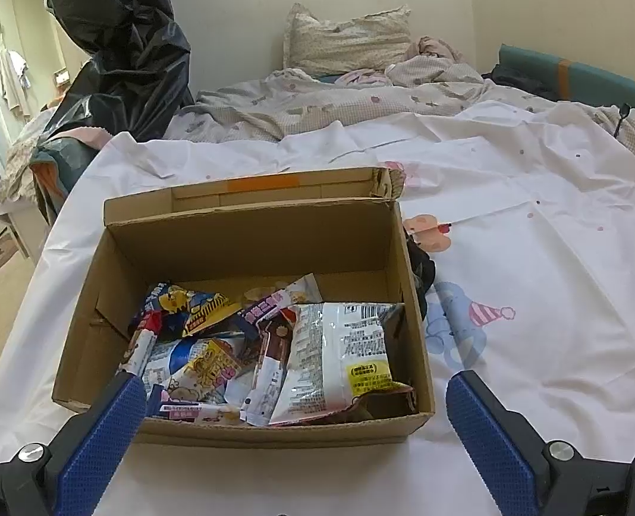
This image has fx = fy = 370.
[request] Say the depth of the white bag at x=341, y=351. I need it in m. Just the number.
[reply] 0.235
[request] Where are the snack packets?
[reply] The snack packets are in the open cardboard box.
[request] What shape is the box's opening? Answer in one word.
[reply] Rectangular
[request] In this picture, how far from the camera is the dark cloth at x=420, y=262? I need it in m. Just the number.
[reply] 0.404
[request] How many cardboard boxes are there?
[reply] There is one cardboard box.
